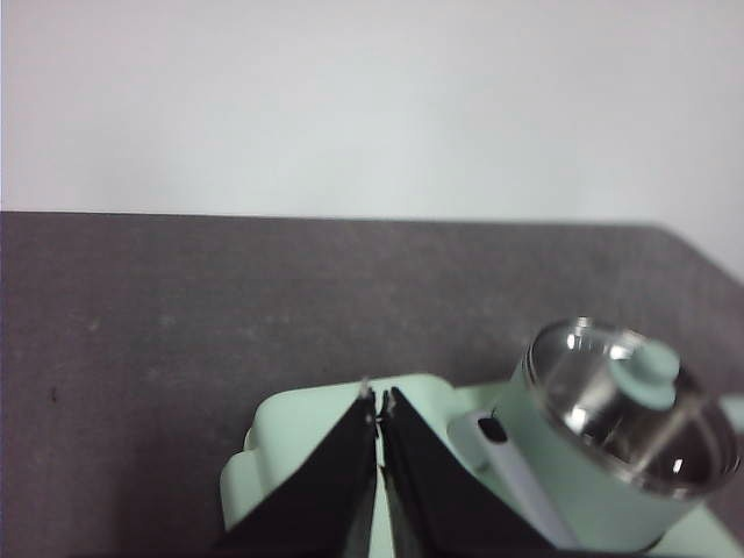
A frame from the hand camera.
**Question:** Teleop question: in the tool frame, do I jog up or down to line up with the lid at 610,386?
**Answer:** down

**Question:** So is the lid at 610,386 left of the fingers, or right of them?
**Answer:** right

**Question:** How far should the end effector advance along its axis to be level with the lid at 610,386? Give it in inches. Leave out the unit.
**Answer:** 10.0

